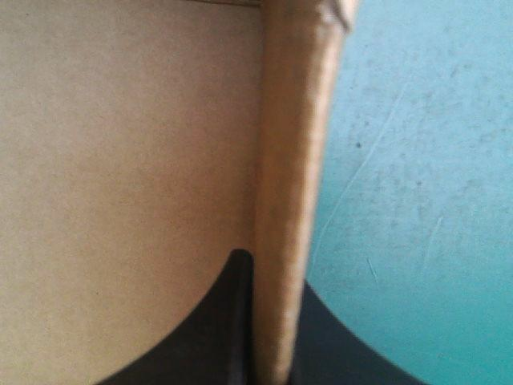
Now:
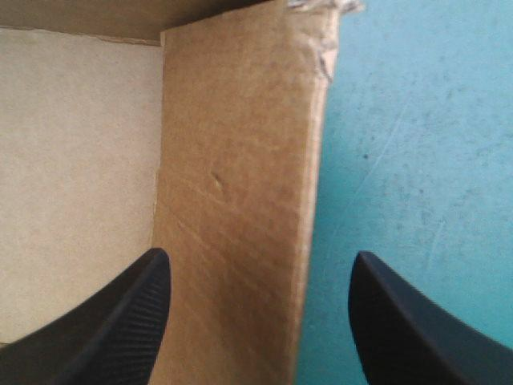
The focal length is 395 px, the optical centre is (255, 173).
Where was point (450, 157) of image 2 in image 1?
[452, 144]
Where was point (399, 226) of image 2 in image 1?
[393, 223]
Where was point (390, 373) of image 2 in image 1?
on the gripper
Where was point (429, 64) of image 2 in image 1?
[433, 35]
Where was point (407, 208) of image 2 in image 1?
[403, 202]
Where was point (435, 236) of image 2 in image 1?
[432, 232]
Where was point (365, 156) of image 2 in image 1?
[358, 145]
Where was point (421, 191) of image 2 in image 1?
[418, 183]
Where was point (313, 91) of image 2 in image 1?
moved
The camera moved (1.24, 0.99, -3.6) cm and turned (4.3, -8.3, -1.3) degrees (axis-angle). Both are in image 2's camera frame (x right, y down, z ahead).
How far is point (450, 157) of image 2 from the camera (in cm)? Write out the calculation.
In image 1: (452, 144)
Lens distortion: small
Without the rotation = (452, 144) rotated by (-4.3, 8.3, 1.3) degrees = (529, 178)
Parallax in x = 529 - 450 = 79 px
Pixels from centre = 529 - 255 = 274 px
Depth = (focal length * move right - pixels from centre * move ahead) / parallax = (395 * 1.24 - 274 * (-3.6)) / 79 = (489.8 - (-986.4)) / 79 = 1476.2 / 79 = 18.7 cm
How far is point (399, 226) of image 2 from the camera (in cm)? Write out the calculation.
In image 1: (393, 223)
Lens distortion: small
Without the rotation = (393, 223) rotated by (-4.3, 8.3, 1.3) degrees = (462, 262)
Parallax in x = 462 - 399 = 63 px
Pixels from centre = 462 - 255 = 207 px
Depth = (focal length * move right - pixels from centre * move ahead) / parallax = (395 * 1.24 - 207 * (-3.6)) / 63 = (489.8 - (-745.2)) / 63 = 1235 / 63 = 19.6 cm
